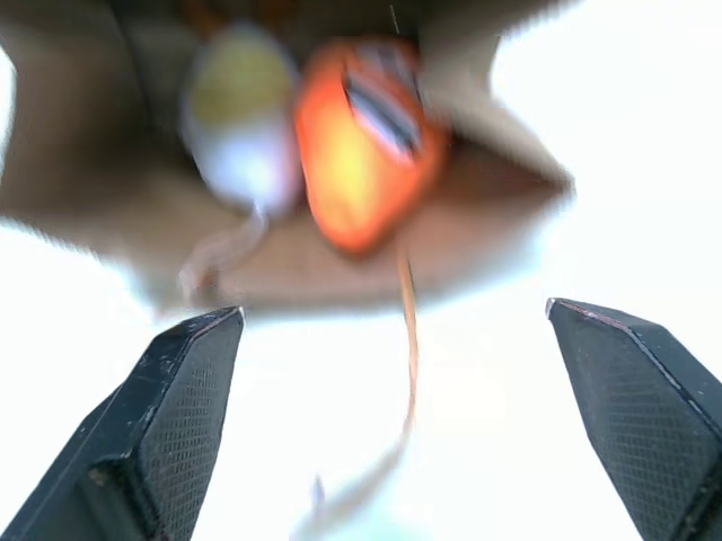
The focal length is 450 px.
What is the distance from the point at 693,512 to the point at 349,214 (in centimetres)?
14.0

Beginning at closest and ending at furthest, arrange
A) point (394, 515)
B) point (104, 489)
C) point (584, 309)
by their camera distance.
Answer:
point (104, 489)
point (584, 309)
point (394, 515)

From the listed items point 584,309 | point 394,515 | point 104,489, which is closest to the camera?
point 104,489

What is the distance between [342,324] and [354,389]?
29 millimetres

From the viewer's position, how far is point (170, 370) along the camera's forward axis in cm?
6.7

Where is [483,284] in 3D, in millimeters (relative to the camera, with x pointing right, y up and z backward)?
(56, -6, -193)

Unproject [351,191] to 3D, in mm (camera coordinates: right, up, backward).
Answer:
(-2, 32, -179)

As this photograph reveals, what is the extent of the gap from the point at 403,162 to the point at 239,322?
0.104 metres

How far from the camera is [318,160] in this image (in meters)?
0.182

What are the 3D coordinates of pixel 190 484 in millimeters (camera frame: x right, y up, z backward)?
(-26, -34, -70)

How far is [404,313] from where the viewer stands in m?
0.196

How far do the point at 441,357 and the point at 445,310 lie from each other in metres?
0.021

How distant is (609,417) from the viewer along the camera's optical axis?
0.255 ft

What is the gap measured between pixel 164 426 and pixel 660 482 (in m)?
0.073

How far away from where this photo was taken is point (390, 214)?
0.599 ft

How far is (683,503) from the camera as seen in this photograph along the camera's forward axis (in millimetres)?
62

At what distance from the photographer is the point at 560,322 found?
0.097m

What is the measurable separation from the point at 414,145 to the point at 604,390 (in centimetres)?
12.4

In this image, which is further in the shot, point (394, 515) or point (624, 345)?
point (394, 515)

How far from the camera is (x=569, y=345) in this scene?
0.094 meters

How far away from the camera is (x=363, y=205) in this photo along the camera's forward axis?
179 mm

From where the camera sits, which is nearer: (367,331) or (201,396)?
(201,396)

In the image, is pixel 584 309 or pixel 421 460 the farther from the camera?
pixel 421 460
